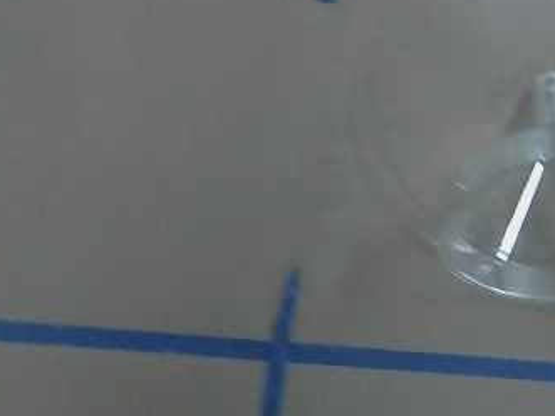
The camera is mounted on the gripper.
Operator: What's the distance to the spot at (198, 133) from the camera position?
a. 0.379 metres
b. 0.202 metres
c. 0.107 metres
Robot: a
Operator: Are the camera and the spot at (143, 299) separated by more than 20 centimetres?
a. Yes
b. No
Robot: a
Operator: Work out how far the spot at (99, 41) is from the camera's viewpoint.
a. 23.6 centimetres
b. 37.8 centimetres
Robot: b
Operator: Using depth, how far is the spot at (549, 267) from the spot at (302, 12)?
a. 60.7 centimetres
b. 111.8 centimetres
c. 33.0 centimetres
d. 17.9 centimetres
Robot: d
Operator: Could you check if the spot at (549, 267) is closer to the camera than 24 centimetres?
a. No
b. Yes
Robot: a
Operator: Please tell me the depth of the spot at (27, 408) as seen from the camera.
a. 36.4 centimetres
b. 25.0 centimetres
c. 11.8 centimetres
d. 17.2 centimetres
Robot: a
